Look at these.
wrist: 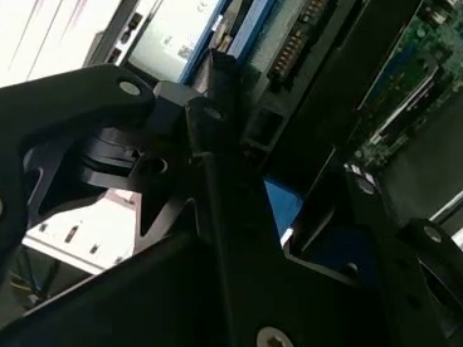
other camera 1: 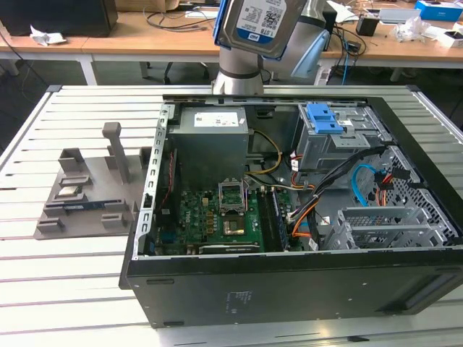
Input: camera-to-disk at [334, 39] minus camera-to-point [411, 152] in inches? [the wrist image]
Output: -18.4 inches.
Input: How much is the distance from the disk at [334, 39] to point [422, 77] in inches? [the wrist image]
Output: approx 15.9 inches
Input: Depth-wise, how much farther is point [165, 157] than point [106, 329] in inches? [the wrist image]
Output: Something like 1.9 inches.
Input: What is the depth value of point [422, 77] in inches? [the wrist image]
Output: The camera is 18.8 inches from point [422, 77].
